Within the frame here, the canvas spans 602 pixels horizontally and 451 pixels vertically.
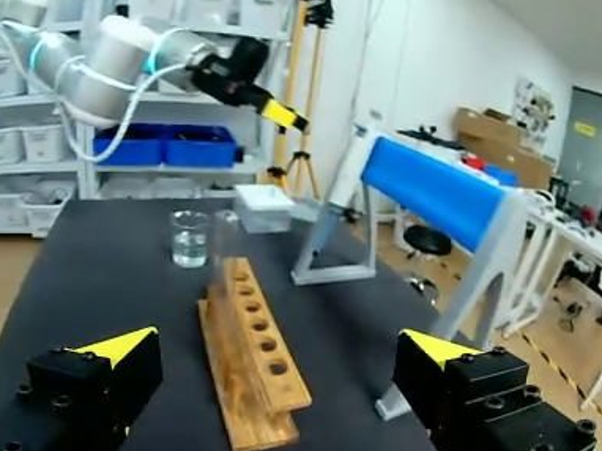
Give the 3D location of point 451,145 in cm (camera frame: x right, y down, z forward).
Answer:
(114.2, -59.0, 228.1)

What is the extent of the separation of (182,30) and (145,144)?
4.507ft

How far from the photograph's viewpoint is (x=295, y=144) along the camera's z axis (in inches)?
101.07

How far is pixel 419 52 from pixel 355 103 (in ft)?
2.93

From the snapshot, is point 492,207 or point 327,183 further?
point 327,183

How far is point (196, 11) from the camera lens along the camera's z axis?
5.041 ft

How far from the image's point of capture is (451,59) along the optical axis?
2.84 metres

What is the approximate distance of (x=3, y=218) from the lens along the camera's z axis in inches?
59.66

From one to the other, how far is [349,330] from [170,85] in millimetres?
1650

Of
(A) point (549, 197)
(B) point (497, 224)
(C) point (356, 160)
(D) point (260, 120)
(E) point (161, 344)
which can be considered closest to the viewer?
(B) point (497, 224)

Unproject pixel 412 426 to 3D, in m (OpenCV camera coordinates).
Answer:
(0.133, 0.235, 0.322)

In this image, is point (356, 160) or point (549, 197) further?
point (549, 197)

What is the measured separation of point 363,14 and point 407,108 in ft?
3.17

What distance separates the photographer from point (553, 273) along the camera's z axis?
250.9cm

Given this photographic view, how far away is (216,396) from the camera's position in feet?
1.09

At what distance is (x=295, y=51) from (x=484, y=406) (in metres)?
1.94

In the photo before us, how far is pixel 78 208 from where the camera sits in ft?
2.22

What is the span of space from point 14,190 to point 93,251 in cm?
185.0

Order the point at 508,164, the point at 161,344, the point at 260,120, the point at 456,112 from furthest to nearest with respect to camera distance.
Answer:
1. the point at 456,112
2. the point at 508,164
3. the point at 260,120
4. the point at 161,344

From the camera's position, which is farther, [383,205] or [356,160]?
[383,205]

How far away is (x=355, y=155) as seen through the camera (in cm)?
45.3

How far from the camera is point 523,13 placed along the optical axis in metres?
2.66

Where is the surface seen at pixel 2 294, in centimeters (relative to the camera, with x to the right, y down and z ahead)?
(-157.1, 38.2, 120.0)
